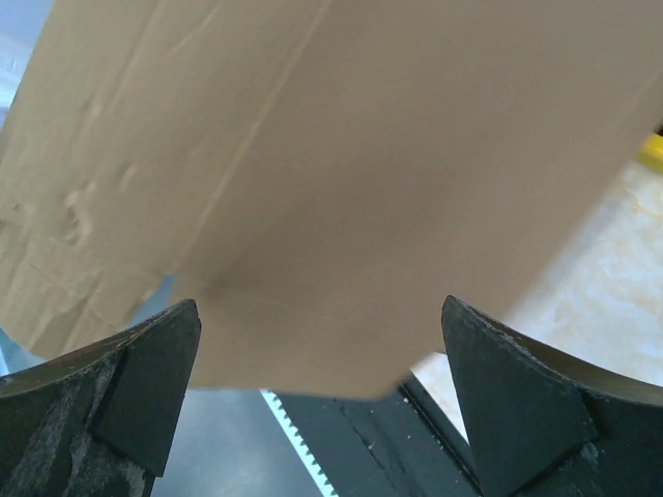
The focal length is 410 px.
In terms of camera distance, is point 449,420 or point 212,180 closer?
point 212,180

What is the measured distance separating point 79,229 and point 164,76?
2.25 inches

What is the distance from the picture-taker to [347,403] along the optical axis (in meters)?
0.411

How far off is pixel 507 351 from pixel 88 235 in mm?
132

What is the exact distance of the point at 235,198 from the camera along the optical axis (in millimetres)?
146

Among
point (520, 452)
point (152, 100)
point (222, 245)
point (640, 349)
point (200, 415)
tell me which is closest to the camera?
point (520, 452)

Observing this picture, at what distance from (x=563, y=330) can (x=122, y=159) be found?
37.0 cm

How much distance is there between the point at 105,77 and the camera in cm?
11.8

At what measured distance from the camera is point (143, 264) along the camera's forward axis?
0.470 feet

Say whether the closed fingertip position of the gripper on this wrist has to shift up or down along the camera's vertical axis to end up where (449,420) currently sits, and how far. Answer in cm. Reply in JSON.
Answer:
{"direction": "down", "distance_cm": 14.1}

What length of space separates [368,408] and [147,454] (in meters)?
0.327

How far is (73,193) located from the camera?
0.421ft

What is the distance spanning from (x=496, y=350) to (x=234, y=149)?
102 mm

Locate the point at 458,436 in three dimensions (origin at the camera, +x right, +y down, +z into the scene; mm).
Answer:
(119, 173, 379)

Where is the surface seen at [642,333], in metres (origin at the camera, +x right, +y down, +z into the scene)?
(0.261, 0.069, 0.337)

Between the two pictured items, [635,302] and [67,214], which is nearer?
[67,214]

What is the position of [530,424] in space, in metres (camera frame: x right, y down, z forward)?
(0.043, 0.037, 0.086)

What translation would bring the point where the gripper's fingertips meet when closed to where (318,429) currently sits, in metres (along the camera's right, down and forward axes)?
(-0.009, 0.162, 0.266)

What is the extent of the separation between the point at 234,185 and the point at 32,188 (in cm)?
6.3

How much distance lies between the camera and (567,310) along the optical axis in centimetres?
36.0

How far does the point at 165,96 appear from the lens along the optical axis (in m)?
0.123

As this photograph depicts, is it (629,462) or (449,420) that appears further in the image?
(449,420)

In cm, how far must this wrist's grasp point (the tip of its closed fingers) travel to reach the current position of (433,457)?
30.0

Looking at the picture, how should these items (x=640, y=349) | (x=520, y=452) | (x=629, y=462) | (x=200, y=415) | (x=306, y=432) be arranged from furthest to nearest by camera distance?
(x=200, y=415)
(x=306, y=432)
(x=640, y=349)
(x=520, y=452)
(x=629, y=462)

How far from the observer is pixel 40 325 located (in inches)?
5.62

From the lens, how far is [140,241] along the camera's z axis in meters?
0.140

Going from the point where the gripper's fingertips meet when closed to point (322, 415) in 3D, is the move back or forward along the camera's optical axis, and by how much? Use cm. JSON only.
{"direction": "forward", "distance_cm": 26.7}
